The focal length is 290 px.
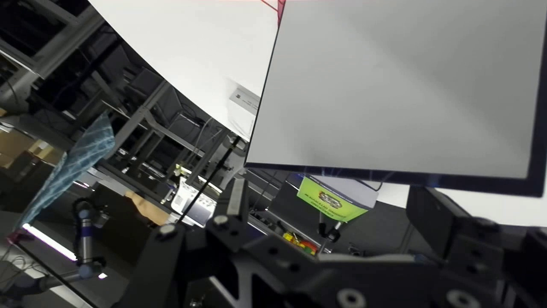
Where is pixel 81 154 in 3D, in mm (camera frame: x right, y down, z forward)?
(-952, 5, 1488)

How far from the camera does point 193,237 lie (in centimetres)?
11.3

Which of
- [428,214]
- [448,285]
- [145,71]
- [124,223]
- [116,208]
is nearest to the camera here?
[448,285]

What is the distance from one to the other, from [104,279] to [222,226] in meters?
5.078

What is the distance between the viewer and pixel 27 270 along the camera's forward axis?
11.275ft

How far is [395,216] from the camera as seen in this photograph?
2.488m

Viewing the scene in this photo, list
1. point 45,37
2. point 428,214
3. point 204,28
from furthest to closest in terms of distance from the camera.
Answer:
point 45,37, point 204,28, point 428,214

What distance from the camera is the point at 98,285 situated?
4177 millimetres

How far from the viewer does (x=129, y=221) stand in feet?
14.058

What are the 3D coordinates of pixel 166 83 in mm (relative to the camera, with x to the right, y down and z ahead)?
(-1151, -781, 3266)

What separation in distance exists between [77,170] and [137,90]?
1964 mm

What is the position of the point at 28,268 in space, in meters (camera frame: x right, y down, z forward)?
(-2.826, 1.345, 3.445)

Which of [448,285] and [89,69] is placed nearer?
[448,285]

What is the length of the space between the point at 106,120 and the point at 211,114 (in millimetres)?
804

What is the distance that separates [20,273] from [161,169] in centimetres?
190.5

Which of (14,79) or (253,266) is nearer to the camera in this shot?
(253,266)

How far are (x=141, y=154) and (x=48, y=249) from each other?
6.498 feet

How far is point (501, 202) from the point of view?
0.528 meters

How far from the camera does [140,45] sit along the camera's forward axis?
2.762ft

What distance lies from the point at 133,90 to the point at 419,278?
3.624 m

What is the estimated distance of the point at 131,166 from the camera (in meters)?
3.777

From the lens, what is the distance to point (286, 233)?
2468 mm

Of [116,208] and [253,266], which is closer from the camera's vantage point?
[253,266]
